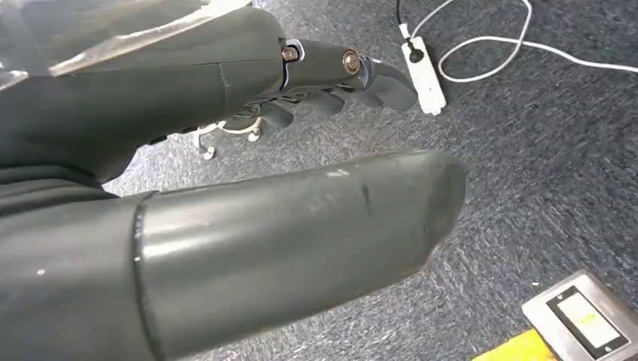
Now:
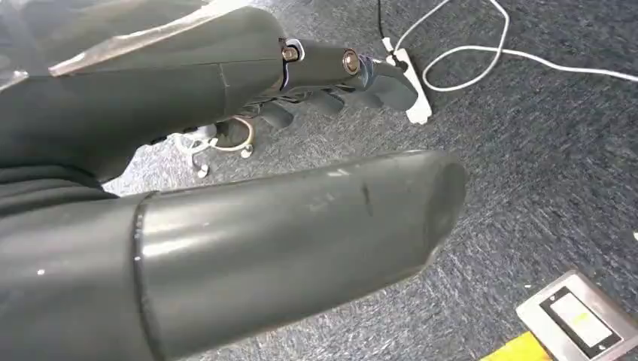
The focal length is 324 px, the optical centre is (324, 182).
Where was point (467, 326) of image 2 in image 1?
[470, 320]
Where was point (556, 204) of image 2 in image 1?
[569, 203]
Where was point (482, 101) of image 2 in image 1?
[499, 93]
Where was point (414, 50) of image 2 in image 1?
[430, 39]
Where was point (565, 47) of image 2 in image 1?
[589, 41]
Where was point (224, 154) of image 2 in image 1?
[231, 137]
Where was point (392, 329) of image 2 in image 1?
[394, 319]
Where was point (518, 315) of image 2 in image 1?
[524, 312]
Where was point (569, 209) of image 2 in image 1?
[583, 208]
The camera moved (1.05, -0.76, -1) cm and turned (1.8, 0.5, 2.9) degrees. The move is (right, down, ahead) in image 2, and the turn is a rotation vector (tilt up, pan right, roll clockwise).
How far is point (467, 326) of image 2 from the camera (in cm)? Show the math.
Match in image 1: (470, 320)
Lens distortion: small
With the camera's turn undone = (470, 320) rotated by (-1.8, -0.5, -2.9) degrees = (476, 324)
Parallax in x = 476 - 467 = 9 px, too small to triangulate
Estimated depth ≈ 55.5 cm
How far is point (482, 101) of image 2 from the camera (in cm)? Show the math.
Match in image 1: (499, 93)
Lens distortion: small
With the camera's turn undone = (499, 93) rotated by (-1.8, -0.5, -2.9) degrees = (490, 96)
Parallax in x = 490 - 482 = 8 px, too small to triangulate
Estimated depth ≈ 72.0 cm
